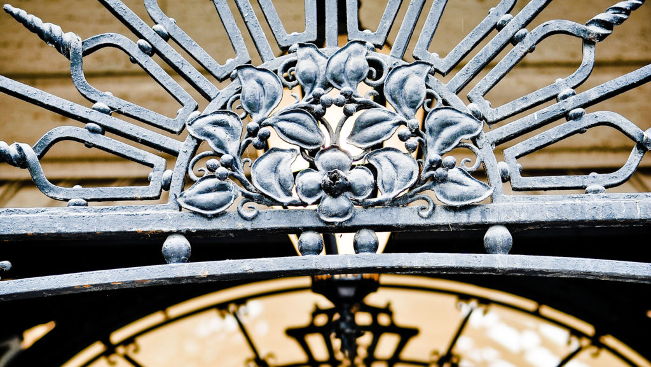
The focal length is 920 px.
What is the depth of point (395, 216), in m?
1.305
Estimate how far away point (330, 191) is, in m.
1.284
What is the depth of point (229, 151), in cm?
132.1
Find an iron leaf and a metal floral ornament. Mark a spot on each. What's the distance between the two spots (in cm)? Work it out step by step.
Iron leaf: at (297, 128), depth ≈ 132.2 cm
Metal floral ornament: at (324, 153), depth ≈ 130.8 cm
Gap across the image ≈ 5.3 cm
Depth gap = 132.2 - 130.8 = 1.4 cm
Distance = sqrt(gap across the image^2 + depth gap^2) = sqrt(5.3^2 + 1.4^2) = 5.5 cm
